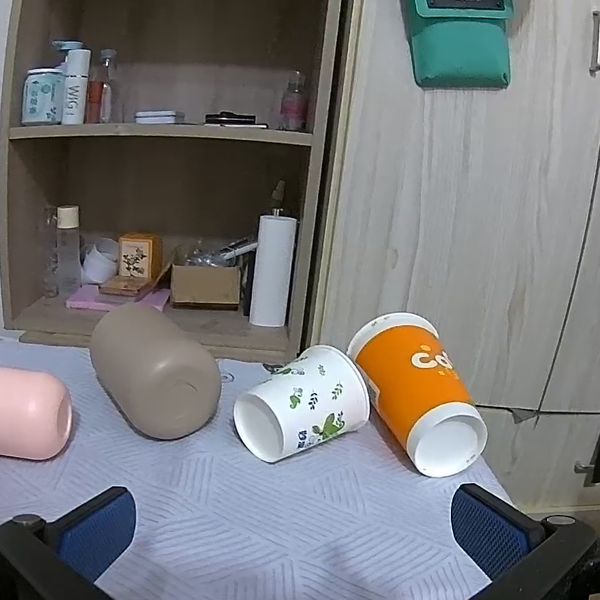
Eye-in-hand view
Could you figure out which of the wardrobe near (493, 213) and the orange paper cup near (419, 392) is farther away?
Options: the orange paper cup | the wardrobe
the wardrobe
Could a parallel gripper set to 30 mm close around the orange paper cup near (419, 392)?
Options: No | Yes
No
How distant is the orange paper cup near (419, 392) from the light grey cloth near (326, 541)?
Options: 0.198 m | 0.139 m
0.139 m
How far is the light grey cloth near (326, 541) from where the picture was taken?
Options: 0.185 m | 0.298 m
0.298 m
